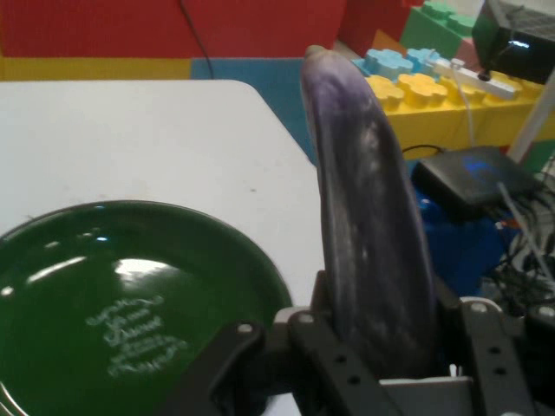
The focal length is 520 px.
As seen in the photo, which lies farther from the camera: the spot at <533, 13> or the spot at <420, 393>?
spot at <533, 13>
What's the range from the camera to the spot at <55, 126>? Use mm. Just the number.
544
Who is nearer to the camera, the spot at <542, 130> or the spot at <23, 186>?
spot at <23, 186>
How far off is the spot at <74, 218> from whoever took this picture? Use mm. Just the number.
407
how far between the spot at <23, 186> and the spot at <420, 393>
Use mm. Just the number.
437
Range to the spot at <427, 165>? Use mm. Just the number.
981
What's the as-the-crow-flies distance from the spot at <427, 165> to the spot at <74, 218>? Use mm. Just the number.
725
